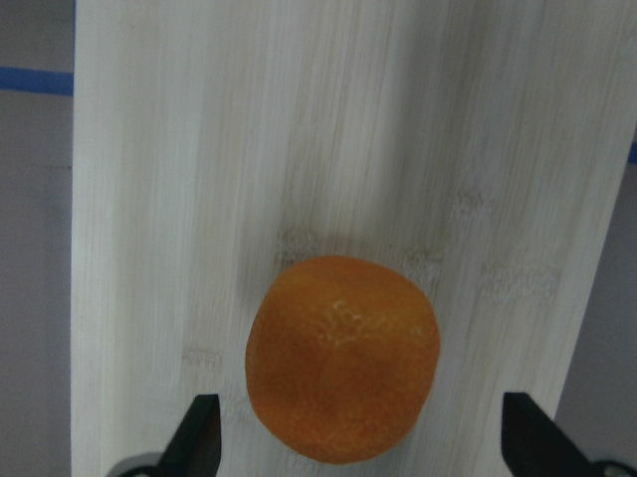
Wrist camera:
Operator: Robot: what's my move to the orange @ (343, 357) in my own frame, on all axes? Answer in a sentence.
Robot: The arm brings its fingertips to the orange @ (343, 357) by translating the gripper 5 mm to the left, 22 mm up and 14 mm back.
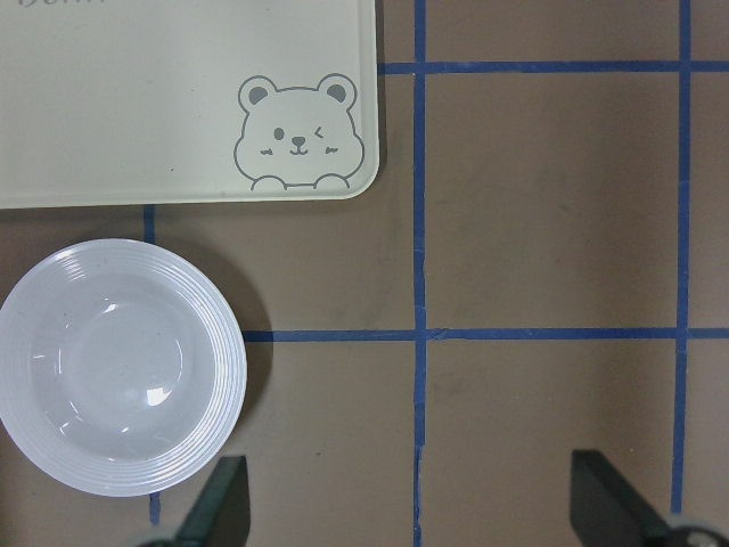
Operator: Robot: what's my move to the cream tray @ (138, 114) in my own frame, on all axes? Answer in a sentence.
Robot: The arm brings its fingertips to the cream tray @ (138, 114) by translating the gripper 218 mm to the left, 171 mm up and 328 mm forward.
